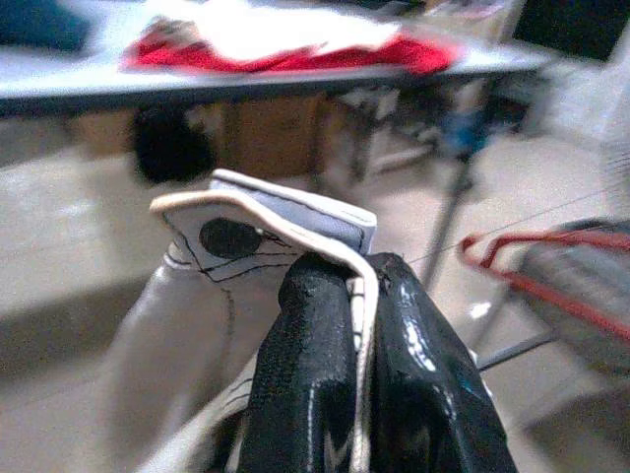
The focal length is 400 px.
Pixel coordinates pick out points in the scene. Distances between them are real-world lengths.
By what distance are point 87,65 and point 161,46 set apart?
98 millimetres

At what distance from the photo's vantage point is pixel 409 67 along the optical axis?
608 mm

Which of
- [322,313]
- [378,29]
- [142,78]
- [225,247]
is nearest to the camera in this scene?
[322,313]

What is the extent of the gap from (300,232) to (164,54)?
1.643ft

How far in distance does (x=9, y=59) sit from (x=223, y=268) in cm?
51.1

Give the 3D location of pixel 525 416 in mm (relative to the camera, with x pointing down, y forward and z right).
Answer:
(433, 959, 514)

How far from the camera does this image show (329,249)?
0.075 m

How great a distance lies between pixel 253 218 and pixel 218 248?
0.019 m

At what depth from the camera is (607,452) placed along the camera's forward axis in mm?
907

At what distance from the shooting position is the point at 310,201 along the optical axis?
0.278 ft

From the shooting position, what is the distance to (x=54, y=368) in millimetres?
924

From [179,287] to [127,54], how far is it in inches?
19.67

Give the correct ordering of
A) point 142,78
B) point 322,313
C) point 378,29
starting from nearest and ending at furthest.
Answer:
1. point 322,313
2. point 142,78
3. point 378,29

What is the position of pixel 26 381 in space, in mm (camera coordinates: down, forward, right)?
(322, 892, -655)

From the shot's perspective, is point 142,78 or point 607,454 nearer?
point 142,78

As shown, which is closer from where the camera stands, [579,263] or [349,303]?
[349,303]

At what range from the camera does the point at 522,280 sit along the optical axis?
80.0cm

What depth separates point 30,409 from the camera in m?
0.849

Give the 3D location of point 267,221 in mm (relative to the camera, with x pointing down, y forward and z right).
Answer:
(-4, 80, -10)

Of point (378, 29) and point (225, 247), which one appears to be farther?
point (378, 29)

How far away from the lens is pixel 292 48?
54.5cm

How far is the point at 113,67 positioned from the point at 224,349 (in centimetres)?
47.0

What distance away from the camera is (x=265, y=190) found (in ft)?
0.290
